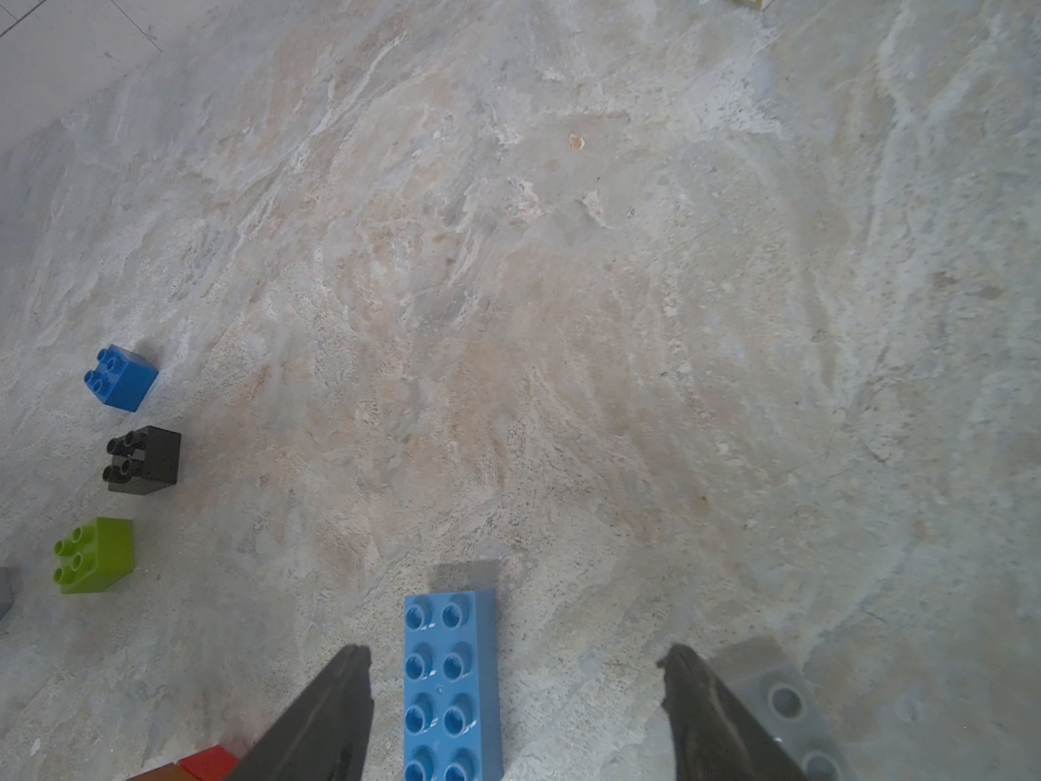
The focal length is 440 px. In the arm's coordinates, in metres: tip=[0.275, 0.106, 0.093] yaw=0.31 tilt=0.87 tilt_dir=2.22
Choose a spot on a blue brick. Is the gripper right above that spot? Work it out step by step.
Blue brick: at (451, 722)
Spot straight below the gripper: (594, 626)
Offset right in the image ≈ -0.051 m
Offset up in the image ≈ -0.030 m
Image right, in the arm's axes = (cos(yaw), sin(yaw)) = (cos(0.31), sin(0.31)) = (0.952, 0.305)
Image up, in the arm's axes = (-sin(yaw), cos(yaw)) = (-0.305, 0.952)
Move = offset right × image right + offset up × image up = -0.051 × (0.952, 0.305) + (-0.030) × (-0.305, 0.952) = (-0.039, -0.044) m
New position = tip + move = (0.275, 0.106) + (-0.039, -0.044) = (0.236, 0.062) m
Length of the move = √((-0.039)² + (-0.044)²) = 0.059 m
Lined up (within 0.02 m)? 0.059 ≥ 0.02, so no
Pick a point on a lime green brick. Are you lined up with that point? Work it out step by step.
Lime green brick: at (95, 554)
Spot straight below the gripper: (594, 626)
Offset right in the image ≈ -0.290 m
Offset up in the image ≈ 0.028 m
Image right, in the arm's axes = (cos(yaw), sin(yaw)) = (cos(0.31), sin(0.31)) = (0.952, 0.305)
Image up, in the arm's axes = (-sin(yaw), cos(yaw)) = (-0.305, 0.952)
Move = offset right × image right + offset up × image up = -0.290 × (0.952, 0.305) + 0.028 × (-0.305, 0.952) = (-0.285, -0.062) m
New position = tip + move = (0.275, 0.106) + (-0.285, -0.062) = (-0.010, 0.044) m
Length of the move = √((-0.285)² + (-0.062)²) = 0.292 m
Lined up (within 0.02 m)? 0.292 ≥ 0.02, so no
